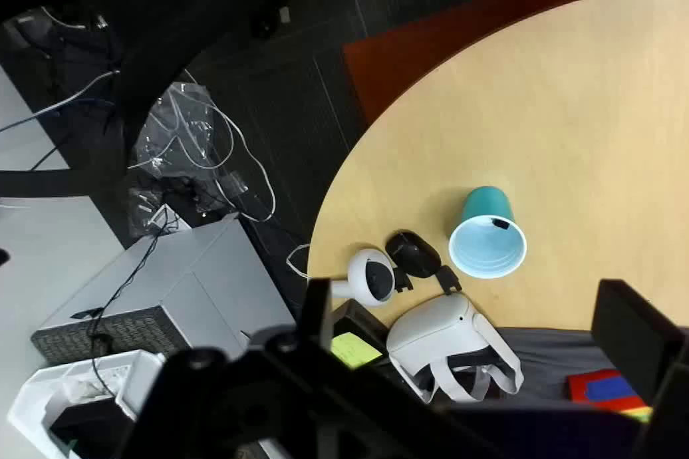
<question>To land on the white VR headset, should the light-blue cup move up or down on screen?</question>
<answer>down</answer>
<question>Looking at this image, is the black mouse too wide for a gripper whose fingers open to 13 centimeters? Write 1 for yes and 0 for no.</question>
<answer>0</answer>
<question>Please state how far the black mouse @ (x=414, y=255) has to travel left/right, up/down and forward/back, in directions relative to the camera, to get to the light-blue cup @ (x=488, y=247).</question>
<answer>10 centimeters to the right, 1 centimeter up and 7 centimeters back</answer>
